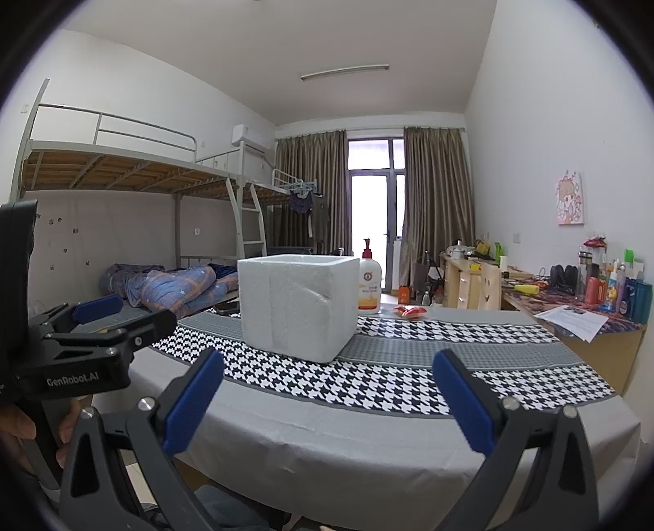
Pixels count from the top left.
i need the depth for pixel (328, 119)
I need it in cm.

383.5

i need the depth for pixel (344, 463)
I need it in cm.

19.3

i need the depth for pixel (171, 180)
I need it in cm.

180.0

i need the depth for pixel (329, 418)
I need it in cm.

25.8

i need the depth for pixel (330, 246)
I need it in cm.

408.7

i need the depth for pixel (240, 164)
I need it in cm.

206.0

